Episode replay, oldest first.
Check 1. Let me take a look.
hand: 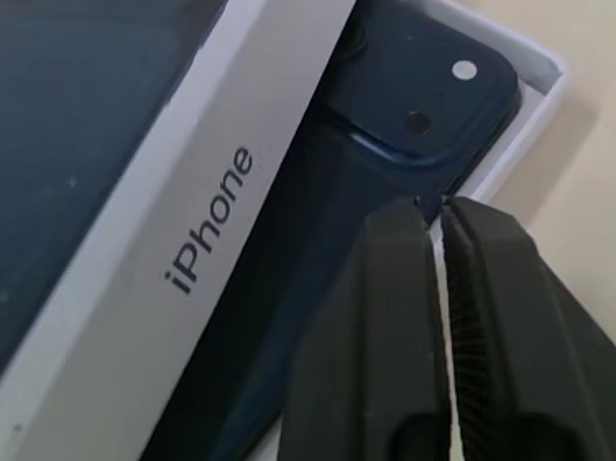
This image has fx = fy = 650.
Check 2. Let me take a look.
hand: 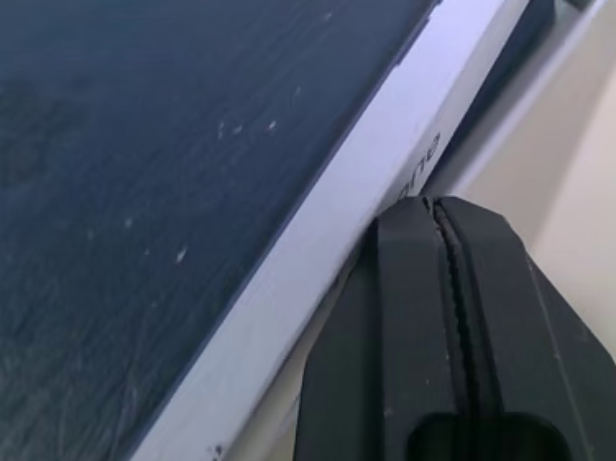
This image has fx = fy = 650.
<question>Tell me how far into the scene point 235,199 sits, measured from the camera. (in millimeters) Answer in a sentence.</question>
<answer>The depth is 84 millimetres.</answer>
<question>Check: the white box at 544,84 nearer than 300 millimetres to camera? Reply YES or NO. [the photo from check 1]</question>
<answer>YES</answer>
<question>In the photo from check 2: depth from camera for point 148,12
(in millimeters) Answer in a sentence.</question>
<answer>It's 97 millimetres away.</answer>
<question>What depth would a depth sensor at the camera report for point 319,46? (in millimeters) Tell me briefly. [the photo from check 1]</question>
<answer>Close to 144 millimetres.</answer>
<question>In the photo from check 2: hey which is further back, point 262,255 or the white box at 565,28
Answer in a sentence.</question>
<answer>The white box at 565,28 lies farther out.</answer>
